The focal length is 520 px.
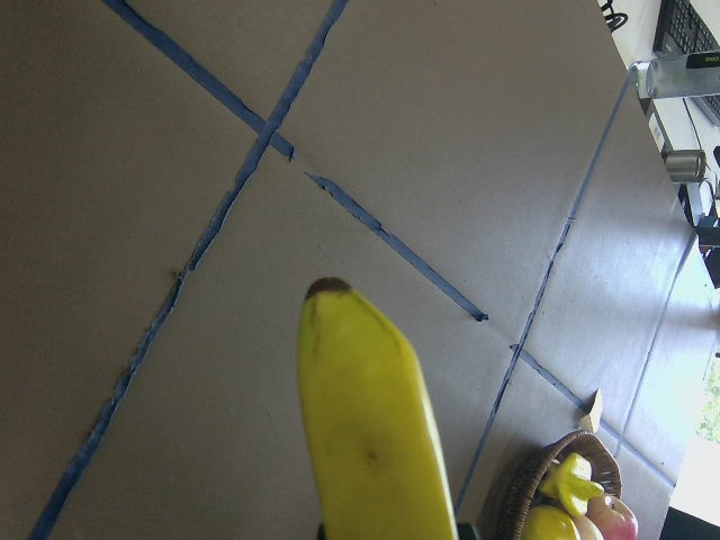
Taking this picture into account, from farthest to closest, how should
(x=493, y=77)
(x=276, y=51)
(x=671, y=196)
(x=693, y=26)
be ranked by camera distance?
(x=693, y=26)
(x=671, y=196)
(x=493, y=77)
(x=276, y=51)

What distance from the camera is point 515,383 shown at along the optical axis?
0.602 m

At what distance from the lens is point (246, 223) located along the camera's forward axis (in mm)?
343

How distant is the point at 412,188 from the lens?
443mm

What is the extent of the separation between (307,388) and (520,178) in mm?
467

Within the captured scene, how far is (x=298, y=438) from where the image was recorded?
398 mm

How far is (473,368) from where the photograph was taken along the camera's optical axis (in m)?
0.540

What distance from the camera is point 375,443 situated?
13.1 cm

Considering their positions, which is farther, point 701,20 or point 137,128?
point 701,20

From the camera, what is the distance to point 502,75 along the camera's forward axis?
1.654 ft

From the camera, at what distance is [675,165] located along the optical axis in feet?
2.874

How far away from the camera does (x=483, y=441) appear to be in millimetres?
571

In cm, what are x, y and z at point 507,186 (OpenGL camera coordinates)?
(15.1, 8.9, -53.7)

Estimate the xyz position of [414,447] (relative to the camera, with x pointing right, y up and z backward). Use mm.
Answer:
(13, -43, -130)

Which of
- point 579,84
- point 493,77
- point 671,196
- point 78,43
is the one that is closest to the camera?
point 78,43

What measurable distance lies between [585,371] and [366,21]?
1.835 feet

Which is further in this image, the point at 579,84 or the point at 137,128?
the point at 579,84

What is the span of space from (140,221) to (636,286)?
748 mm

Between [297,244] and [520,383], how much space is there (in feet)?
1.184

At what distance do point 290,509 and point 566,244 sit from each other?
17.36 inches

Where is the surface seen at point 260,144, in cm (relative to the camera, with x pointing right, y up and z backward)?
(-6.5, 8.4, -34.1)

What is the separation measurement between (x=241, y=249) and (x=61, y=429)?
144 millimetres

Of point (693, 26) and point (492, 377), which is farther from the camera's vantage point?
point (693, 26)
